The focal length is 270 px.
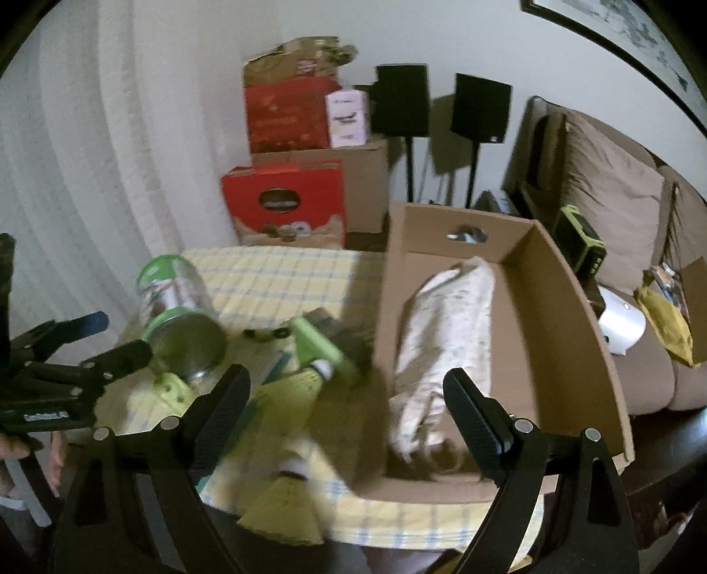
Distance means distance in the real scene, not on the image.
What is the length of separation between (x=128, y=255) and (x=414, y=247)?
541 millimetres

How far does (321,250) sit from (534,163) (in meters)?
0.883

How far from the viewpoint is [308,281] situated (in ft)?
1.296

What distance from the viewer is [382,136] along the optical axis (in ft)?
2.348

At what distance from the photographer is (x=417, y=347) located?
0.268m

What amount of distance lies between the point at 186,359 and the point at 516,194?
3.479 ft

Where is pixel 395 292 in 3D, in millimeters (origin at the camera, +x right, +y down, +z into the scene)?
(43, 0, 241)

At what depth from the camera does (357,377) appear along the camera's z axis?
25.9 centimetres

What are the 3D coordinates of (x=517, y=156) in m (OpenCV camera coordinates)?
(0.665, -0.533, 0.810)

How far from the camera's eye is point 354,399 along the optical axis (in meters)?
0.262

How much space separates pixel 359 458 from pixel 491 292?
0.298 metres

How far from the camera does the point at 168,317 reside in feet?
0.740

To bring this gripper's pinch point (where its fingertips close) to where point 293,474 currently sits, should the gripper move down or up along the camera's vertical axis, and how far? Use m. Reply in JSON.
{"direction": "down", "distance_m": 0.114}

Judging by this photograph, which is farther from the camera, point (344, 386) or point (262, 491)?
point (344, 386)

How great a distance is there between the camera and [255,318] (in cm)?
35.0

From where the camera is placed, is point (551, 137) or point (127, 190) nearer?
point (127, 190)

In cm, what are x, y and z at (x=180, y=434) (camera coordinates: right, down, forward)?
(-4.9, 4.1, 6.1)

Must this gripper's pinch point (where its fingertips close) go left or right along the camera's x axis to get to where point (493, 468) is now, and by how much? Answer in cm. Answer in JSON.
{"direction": "right", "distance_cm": 4.2}

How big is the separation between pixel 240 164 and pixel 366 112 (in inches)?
14.89

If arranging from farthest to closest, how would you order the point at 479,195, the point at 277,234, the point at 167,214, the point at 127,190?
the point at 479,195 → the point at 277,234 → the point at 167,214 → the point at 127,190

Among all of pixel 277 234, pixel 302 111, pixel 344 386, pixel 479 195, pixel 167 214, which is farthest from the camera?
pixel 479 195

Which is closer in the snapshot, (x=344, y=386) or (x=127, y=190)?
(x=344, y=386)

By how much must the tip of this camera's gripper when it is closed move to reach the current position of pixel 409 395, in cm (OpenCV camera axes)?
(5.0, 4.6, 7.5)

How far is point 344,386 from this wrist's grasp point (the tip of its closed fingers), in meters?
0.156

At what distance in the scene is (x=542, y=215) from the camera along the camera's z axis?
0.600 metres

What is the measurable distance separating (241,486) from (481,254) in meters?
0.447

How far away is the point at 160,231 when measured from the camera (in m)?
0.426
